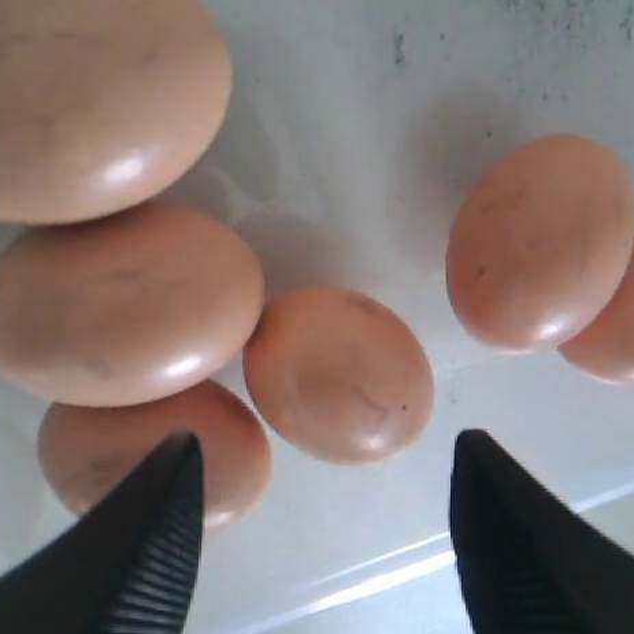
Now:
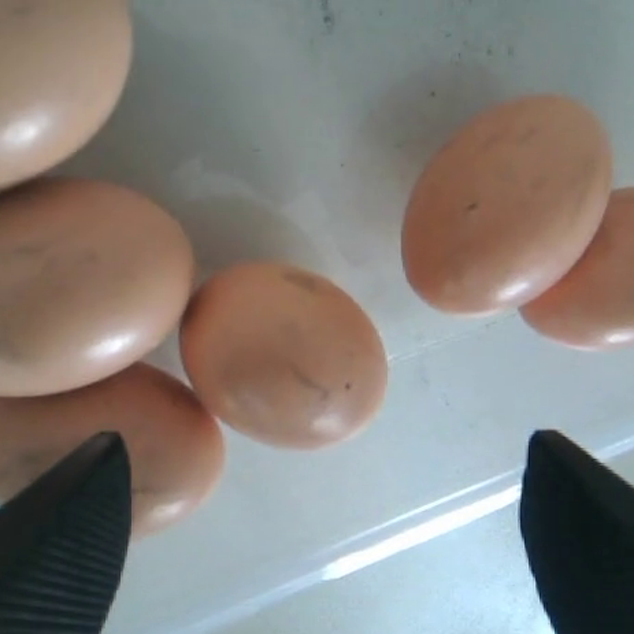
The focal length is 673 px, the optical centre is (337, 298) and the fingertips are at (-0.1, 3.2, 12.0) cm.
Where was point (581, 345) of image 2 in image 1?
[612, 380]
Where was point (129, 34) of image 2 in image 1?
[230, 79]
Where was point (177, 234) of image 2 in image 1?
[251, 261]
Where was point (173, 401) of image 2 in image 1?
[231, 416]
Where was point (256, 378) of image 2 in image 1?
[318, 397]
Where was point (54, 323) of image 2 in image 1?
[143, 342]
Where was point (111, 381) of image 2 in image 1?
[182, 395]
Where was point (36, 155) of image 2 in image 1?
[141, 187]
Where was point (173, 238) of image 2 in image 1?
[248, 265]
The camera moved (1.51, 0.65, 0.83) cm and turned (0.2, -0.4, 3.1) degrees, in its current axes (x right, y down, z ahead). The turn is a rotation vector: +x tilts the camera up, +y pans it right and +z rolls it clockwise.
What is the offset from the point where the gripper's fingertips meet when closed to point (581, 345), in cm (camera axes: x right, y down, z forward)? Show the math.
In image 1: (612, 380)
Lens distortion: small
With the camera's turn undone = (612, 380) rotated by (-0.2, 0.4, -3.1) degrees = (622, 367)
Disparity in x = 622 - 581 = 41 px
Pixels from centre = 622 - 337 = 285 px
Depth = (focal length * move right - pixels from centre * move ahead) / disparity = (673 * 1.51 - 285 * 0.83) / 41 = (1016.23 - 236.55) / 41 = 779.68 / 41 = 19.0 cm
Right of the camera = (x - centre x) * depth / focal length = (581 - 337) * 19.0 / 673 = 6.9 cm
Down from the camera = (y - centre y) * depth / focal length = (345 - 298) * 19.0 / 673 = 1.3 cm
From the fingertips = (right, down, depth) - fingertips = (6.9, 1.3, 19.0) - (-0.1, 3.2, 12.0) = (7.0, -1.9, 7.0) cm
Between the fingers? no
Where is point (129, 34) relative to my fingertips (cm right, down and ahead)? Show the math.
In image 1: (230, 79)
Lens distortion: small
With the camera's turn undone = (230, 79) rotated by (-0.2, 0.4, -3.1) degrees = (223, 88)
Disparity in x = 223 - 129 = 94 px
Pixels from centre = 223 - 337 = -114 px
Depth = (focal length * move right - pixels from centre * move ahead) / disparity = (673 * 1.51 - (-114) * 0.83) / 94 = (1016.23 - (-94.62)) / 94 = 1110.85 / 94 = 11.8 cm
Right of the camera = (x - centre x) * depth / focal length = (129 - 337) * 11.8 / 673 = -3.6 cm
Down from the camera = (y - centre y) * depth / focal length = (34 - 298) * 11.8 / 673 = -4.6 cm
From the fingertips = (right, down, depth) - fingertips = (-3.6, -4.6, 11.8) - (-0.1, 3.2, 12.0) = (-3.5, -7.8, -0.2) cm
Between the fingers? no
